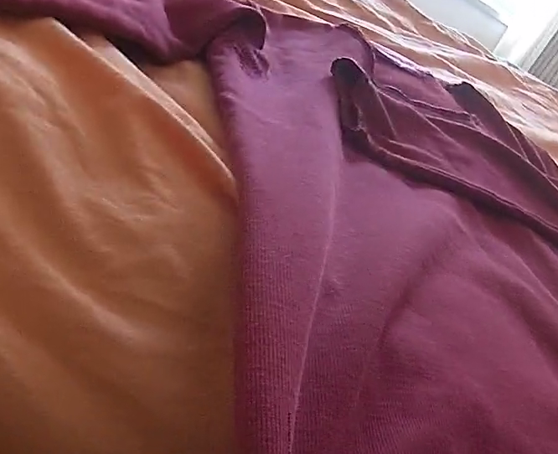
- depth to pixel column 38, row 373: 17.8 cm.
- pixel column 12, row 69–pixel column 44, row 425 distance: 15.3 cm.
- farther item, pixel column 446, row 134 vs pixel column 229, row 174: Pixel column 446, row 134.
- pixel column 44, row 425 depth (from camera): 17.4 cm.
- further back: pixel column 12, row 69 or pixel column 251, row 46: Pixel column 251, row 46.
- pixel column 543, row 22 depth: 273.8 cm.
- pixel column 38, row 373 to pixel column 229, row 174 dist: 12.1 cm.
